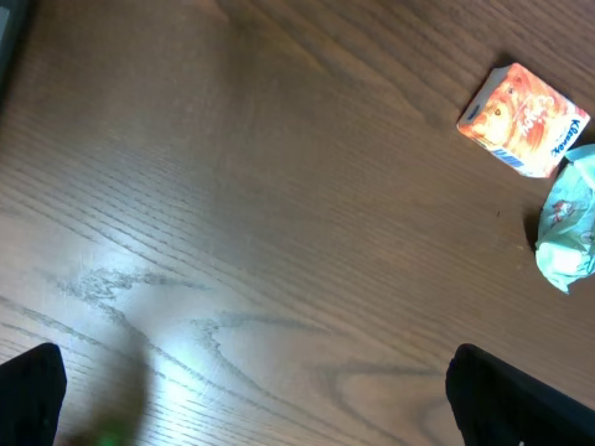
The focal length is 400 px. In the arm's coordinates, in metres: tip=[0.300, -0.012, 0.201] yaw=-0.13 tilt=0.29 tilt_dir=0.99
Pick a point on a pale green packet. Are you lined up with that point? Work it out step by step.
Pale green packet: at (594, 190)
Where the gripper would land: (216, 215)
Gap right in the image ≈ 0.285 m
Gap up in the image ≈ 0.022 m
Image right, in the arm's axes = (cos(yaw), sin(yaw)) = (cos(-0.13), sin(-0.13)) = (0.992, -0.130)
Image up, in the arm's axes = (-sin(yaw), cos(yaw)) = (0.130, 0.992)
Move = gap right × image right + gap up × image up = 0.285 × (0.992, -0.130) + 0.022 × (0.130, 0.992) = (0.286, -0.015) m
New position = tip + move = (0.300, -0.012) + (0.286, -0.015) = (0.586, -0.027) m
Length of the move = √(0.286² + (-0.015)²) = 0.286 m
Lined up (within 0.02 m)? 0.286 ≥ 0.02, so no
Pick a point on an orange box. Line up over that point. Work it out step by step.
Orange box: at (522, 122)
Where the gripper would land: (216, 215)
Gap right in the image ≈ 0.213 m
Gap up in the image ≈ 0.070 m
Image right, in the arm's axes = (cos(yaw), sin(yaw)) = (cos(-0.13), sin(-0.13)) = (0.992, -0.130)
Image up, in the arm's axes = (-sin(yaw), cos(yaw)) = (0.130, 0.992)
Move = gap right × image right + gap up × image up = 0.213 × (0.992, -0.130) + 0.070 × (0.130, 0.992) = (0.220, 0.042) m
New position = tip + move = (0.300, -0.012) + (0.220, 0.042) = (0.520, 0.030) m
Length of the move = √(0.220² + 0.042²) = 0.224 m
Lined up before moving (within 0.02 m)? 0.224 ≥ 0.02, so no
